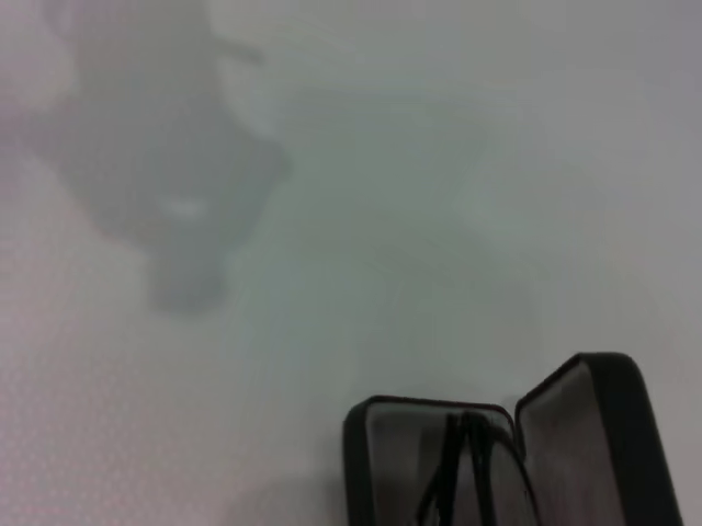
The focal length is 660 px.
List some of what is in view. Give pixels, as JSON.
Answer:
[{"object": "black glasses case", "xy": [369, 429]}]

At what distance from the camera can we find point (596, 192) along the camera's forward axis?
1.056 feet

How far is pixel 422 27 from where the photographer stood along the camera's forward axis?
318mm

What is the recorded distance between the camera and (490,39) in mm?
335
